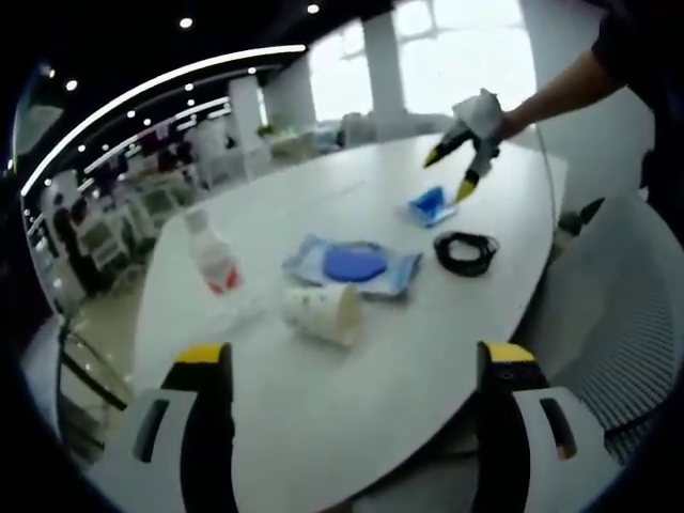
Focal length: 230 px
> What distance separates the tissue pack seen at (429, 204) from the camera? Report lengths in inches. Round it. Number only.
19
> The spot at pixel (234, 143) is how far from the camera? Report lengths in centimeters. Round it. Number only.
467
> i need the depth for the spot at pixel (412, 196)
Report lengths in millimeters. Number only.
601
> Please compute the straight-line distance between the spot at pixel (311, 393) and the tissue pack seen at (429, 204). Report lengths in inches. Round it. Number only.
17
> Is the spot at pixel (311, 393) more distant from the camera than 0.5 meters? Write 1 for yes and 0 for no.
0
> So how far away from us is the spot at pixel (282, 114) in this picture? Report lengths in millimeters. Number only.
4909
